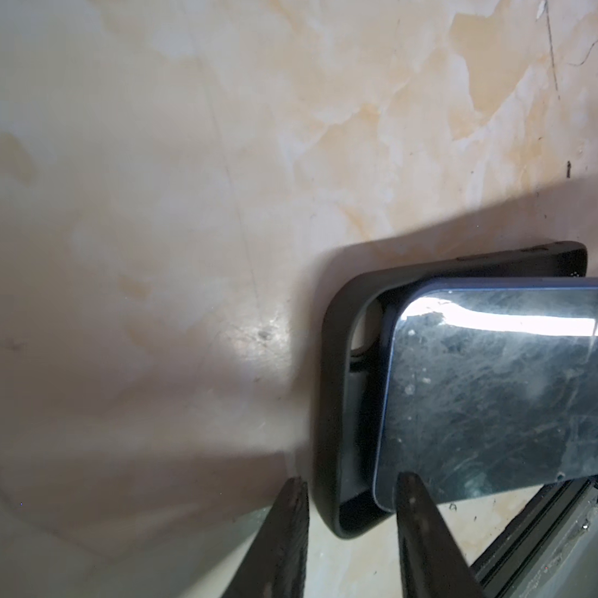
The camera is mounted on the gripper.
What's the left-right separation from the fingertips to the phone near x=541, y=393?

Right: 6.1 cm.

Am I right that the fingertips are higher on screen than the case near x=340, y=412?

No.

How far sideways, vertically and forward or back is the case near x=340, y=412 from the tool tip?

Left: 0.2 cm, up: 2.1 cm, forward: 0.9 cm.

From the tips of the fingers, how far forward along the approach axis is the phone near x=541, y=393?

2.7 cm.

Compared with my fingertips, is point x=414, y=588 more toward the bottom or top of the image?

Bottom.

